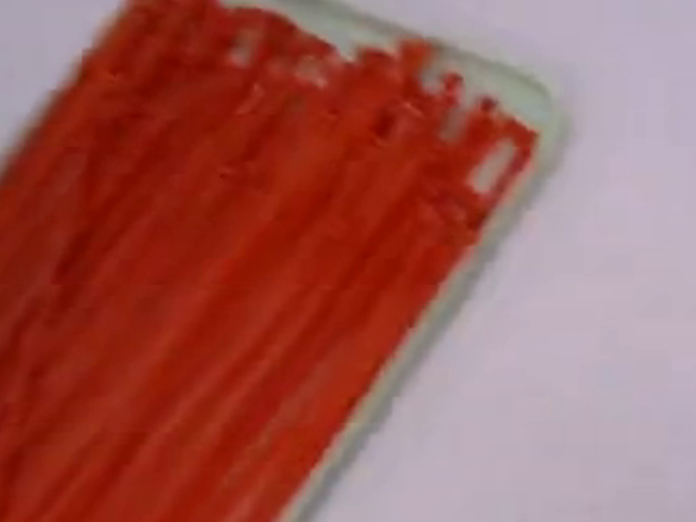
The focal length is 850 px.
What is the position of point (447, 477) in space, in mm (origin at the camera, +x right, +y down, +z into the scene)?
(38, 84, 320)

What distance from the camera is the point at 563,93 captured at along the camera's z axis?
390 mm

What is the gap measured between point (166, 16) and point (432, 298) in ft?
0.78

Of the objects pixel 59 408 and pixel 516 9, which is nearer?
pixel 59 408

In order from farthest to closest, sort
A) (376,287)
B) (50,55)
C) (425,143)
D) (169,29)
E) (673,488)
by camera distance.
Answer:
(50,55) → (169,29) → (425,143) → (376,287) → (673,488)

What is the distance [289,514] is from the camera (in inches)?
12.82

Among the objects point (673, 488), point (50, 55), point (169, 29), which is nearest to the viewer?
point (673, 488)

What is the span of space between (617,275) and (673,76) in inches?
3.96

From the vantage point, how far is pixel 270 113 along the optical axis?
427 millimetres

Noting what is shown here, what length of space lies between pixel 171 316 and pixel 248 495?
9.4 cm

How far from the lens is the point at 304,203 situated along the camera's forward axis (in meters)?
0.39

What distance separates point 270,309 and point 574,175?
0.471 ft

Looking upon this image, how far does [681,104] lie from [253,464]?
0.24m

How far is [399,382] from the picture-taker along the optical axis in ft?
1.13

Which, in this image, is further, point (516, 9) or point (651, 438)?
point (516, 9)

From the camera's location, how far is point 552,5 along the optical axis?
0.42 m

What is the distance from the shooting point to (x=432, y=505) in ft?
1.04

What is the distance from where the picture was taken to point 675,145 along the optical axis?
359mm

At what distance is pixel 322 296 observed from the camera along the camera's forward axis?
14.41 inches

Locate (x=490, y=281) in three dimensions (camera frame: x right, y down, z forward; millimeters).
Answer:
(60, 9, 355)

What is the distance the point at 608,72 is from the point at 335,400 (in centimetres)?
19.3

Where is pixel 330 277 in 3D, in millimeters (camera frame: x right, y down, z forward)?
(-7, 8, 369)
